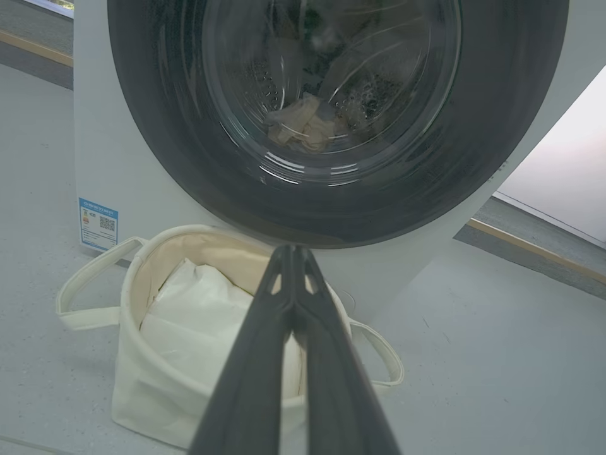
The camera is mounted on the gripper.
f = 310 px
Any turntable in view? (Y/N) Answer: N.
Where in the image do you see the blue sticker, and how far from the camera (in cm)? Answer: (x=98, y=224), 58.5 cm
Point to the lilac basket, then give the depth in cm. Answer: I don't see any lilac basket in this image.
